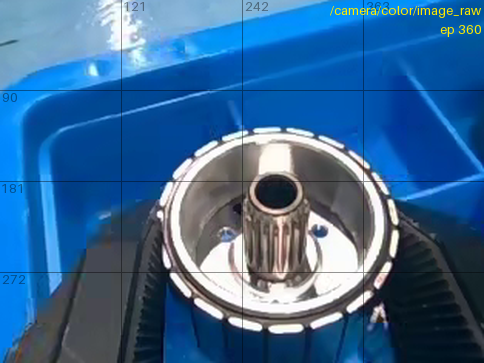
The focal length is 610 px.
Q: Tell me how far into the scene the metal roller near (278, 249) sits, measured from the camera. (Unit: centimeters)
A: 8.6
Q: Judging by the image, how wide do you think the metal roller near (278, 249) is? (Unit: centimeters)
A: 3.4
